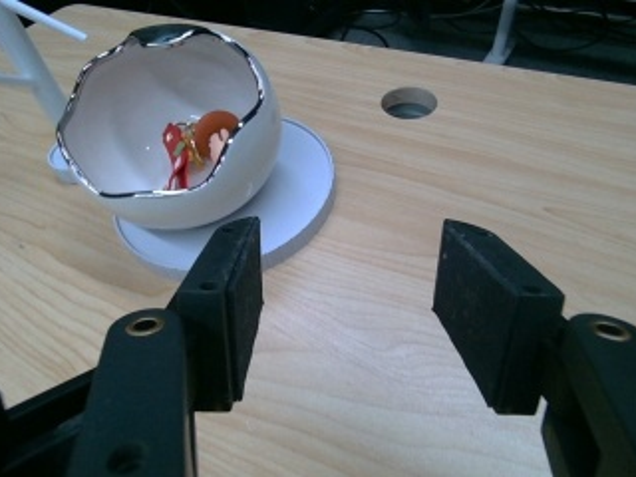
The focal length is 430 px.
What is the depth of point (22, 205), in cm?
35.6
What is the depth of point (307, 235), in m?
0.295
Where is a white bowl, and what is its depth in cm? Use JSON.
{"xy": [179, 74], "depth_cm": 31.6}
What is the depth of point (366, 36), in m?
1.705
